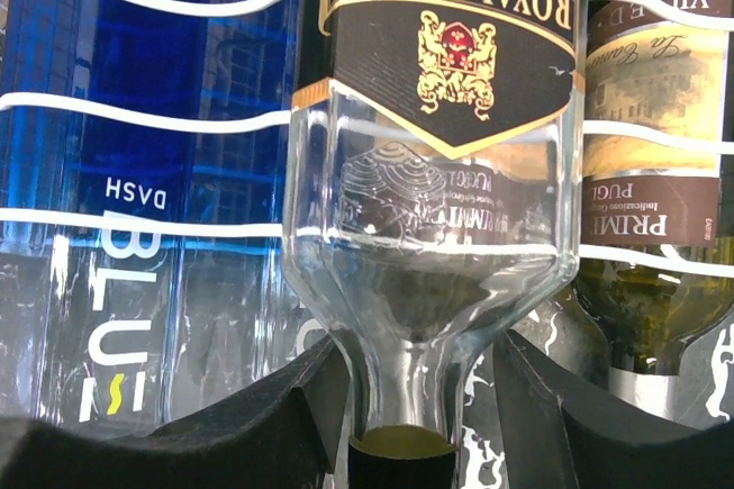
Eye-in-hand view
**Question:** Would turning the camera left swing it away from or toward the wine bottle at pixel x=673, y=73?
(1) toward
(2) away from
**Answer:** (2)

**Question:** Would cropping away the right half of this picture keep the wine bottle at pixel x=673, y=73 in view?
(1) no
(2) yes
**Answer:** (1)

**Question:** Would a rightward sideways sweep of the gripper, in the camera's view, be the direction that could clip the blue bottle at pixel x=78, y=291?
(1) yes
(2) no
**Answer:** (2)

